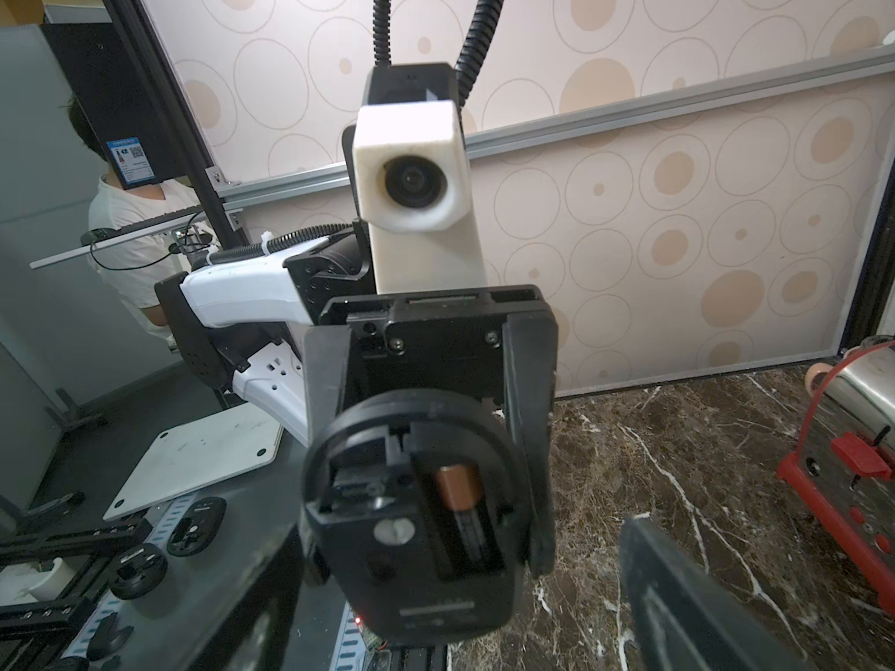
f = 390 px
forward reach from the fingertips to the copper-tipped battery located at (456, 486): 0.9 centimetres
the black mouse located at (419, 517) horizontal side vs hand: left
